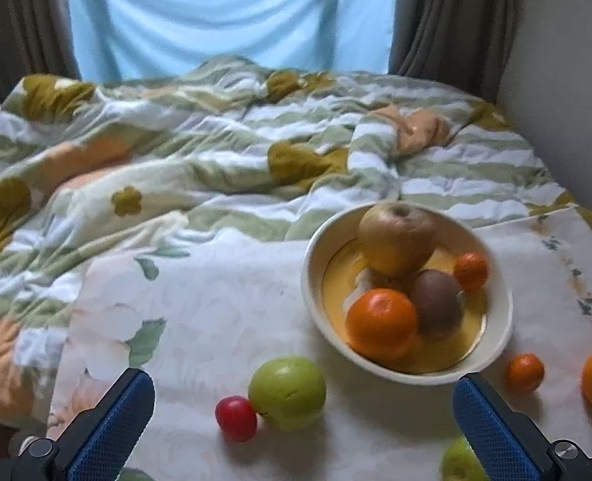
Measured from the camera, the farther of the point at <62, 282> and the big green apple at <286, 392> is the point at <62, 282>.
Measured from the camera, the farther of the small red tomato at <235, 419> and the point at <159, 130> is the point at <159, 130>.
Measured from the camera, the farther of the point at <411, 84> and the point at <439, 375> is the point at <411, 84>.
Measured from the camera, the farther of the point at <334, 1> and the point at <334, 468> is the point at <334, 1>.
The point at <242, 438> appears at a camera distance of 22.5 cm.
